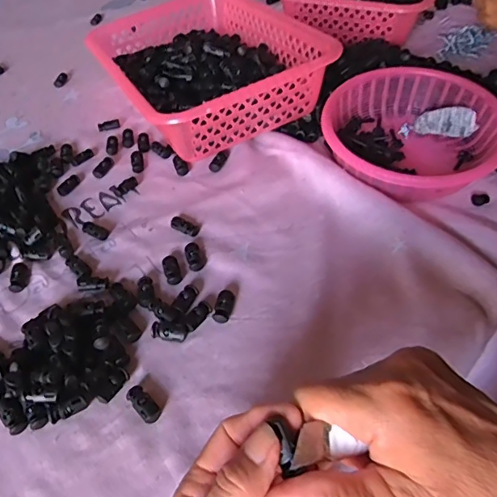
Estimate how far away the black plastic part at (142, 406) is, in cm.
34.6
